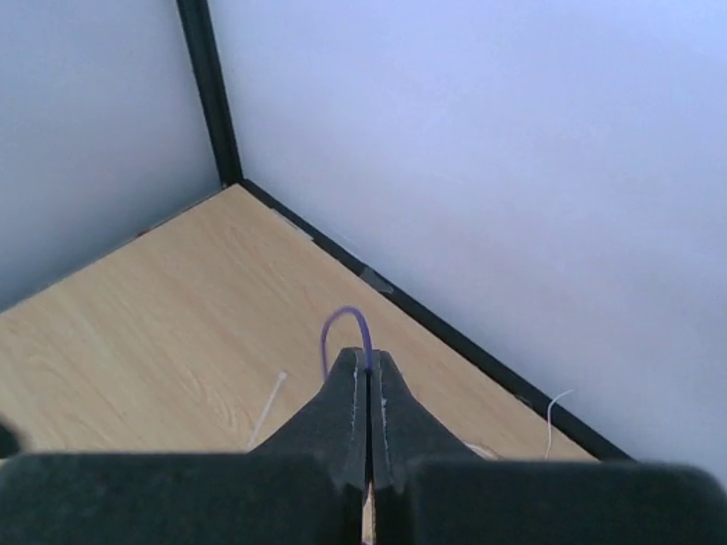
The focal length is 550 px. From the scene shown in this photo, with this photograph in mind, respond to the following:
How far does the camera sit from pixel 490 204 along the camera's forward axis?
0.530 metres

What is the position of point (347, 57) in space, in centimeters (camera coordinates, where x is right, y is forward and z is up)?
(-1.6, 56.9, 22.0)

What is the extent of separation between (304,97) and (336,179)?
0.351 ft

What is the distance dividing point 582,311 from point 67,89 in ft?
2.095

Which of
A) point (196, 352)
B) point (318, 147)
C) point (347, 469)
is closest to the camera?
point (347, 469)

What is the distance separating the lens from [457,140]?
519 millimetres

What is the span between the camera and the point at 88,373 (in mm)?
638

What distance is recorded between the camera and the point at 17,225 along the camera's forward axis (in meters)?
0.709

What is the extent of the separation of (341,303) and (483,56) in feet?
1.177

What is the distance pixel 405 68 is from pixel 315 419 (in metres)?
0.478

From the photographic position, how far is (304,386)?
0.624 meters

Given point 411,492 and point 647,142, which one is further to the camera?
point 647,142

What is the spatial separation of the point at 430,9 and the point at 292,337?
1.288 feet

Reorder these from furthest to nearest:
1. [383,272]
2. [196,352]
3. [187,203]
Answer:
1. [187,203]
2. [383,272]
3. [196,352]

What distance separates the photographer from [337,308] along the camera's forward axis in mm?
699

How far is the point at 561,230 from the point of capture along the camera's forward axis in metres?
0.482

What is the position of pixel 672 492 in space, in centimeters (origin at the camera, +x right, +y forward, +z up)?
(1.9, 3.2, -1.3)

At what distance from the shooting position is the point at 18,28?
0.605 meters

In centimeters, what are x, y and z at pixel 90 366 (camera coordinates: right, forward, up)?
(-32.0, 64.4, -11.1)

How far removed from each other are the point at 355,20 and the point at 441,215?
212mm

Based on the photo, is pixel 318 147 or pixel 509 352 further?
pixel 318 147

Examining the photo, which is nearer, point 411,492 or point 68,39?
point 411,492

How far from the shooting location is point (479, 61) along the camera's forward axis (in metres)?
0.452
